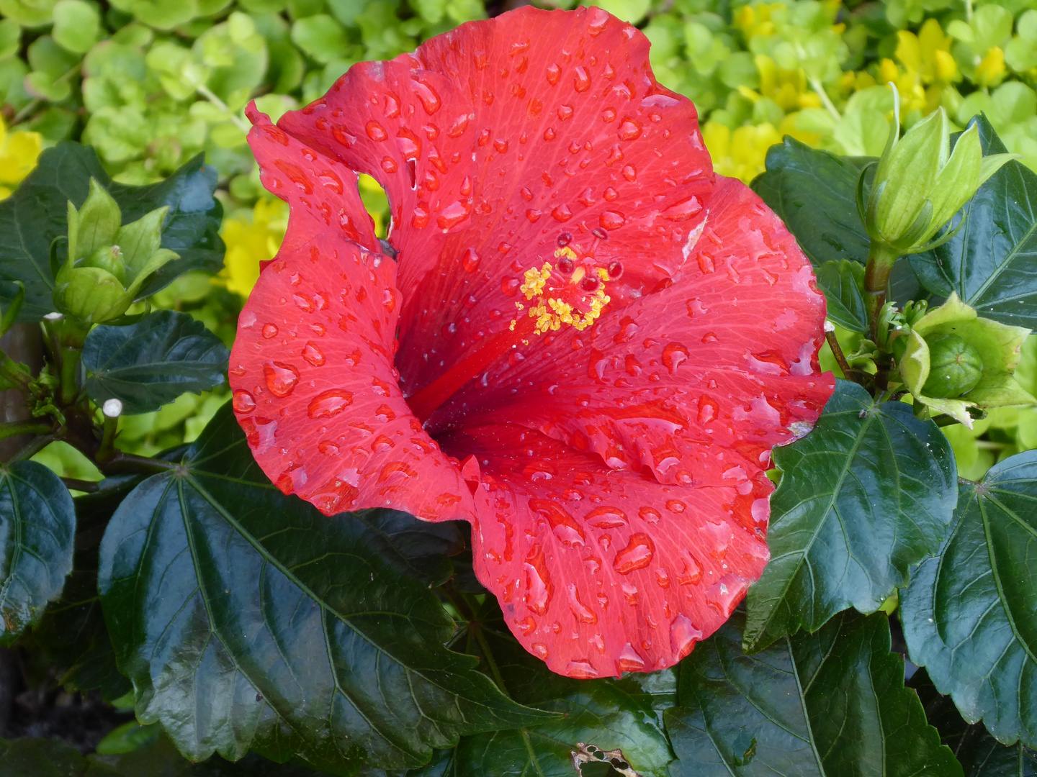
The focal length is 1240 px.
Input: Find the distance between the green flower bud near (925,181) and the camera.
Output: roughly 23.9 centimetres
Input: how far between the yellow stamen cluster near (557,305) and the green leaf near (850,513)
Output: roughly 7.2 centimetres
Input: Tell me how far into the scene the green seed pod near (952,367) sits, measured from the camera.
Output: roughly 23.4 centimetres
